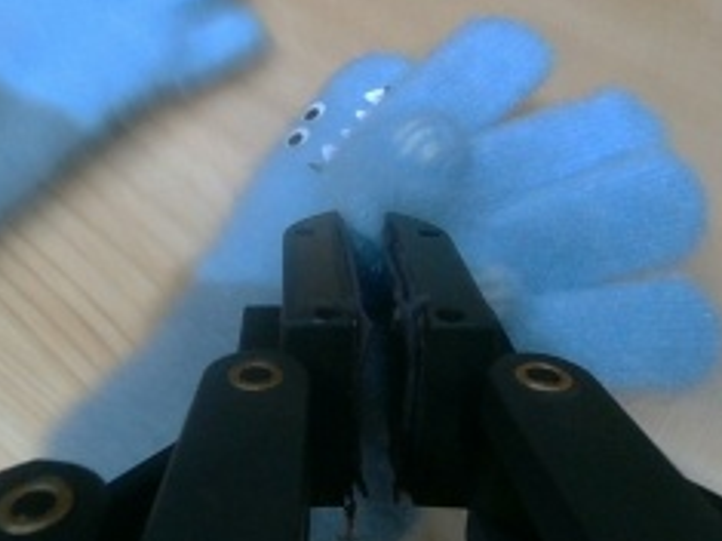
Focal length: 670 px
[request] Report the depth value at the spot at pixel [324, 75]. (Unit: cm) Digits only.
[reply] 17
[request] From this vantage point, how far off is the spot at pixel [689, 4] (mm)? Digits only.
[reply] 186
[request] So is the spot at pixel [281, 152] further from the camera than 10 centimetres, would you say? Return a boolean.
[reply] True
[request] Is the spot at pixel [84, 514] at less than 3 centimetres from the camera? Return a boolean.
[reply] False
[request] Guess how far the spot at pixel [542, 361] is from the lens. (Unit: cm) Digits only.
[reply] 8
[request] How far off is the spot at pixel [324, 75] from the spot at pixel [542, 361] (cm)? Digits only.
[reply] 11
